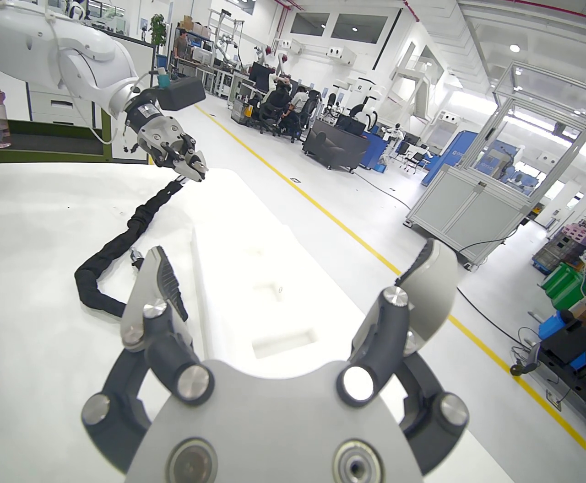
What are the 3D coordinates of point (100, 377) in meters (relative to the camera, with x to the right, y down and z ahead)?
(-0.201, 0.155, 0.226)

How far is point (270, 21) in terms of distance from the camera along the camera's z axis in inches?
247.04

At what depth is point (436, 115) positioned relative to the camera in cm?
651.1

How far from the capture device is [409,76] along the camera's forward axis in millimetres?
5665

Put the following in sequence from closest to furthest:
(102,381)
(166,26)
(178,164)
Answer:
(102,381), (178,164), (166,26)

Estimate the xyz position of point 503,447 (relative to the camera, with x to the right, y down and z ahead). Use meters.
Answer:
(1.056, 1.023, 0.896)

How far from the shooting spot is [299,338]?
1.018ft

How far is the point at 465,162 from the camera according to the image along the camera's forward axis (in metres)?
2.47

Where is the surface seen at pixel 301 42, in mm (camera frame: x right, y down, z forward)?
(486, -6009, 6528)

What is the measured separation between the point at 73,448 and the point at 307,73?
8.39 m

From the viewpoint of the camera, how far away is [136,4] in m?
4.26

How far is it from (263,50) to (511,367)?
781.6 centimetres

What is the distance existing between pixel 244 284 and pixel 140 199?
1.030 ft

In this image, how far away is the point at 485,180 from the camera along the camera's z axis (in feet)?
7.63

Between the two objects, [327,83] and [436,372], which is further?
[327,83]

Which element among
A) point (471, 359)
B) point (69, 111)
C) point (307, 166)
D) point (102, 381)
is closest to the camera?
point (102, 381)

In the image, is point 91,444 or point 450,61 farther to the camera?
point 450,61

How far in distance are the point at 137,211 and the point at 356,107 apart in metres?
3.96

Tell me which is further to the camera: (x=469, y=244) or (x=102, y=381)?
(x=469, y=244)

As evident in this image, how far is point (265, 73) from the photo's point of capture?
157.75 inches

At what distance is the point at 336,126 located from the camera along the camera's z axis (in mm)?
3614

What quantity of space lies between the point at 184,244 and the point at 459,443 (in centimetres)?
54.0

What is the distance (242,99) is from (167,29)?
3.07 meters
